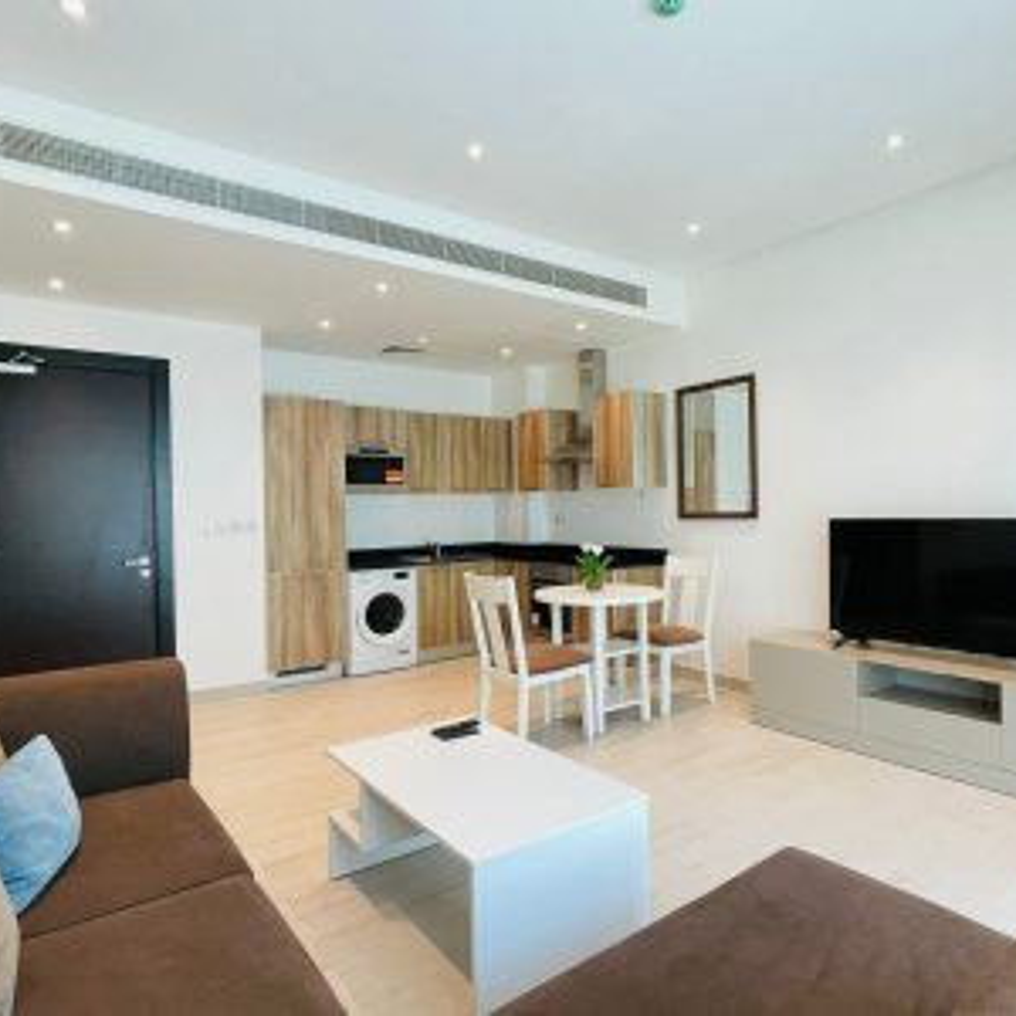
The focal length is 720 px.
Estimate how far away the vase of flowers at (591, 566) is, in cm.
429.3
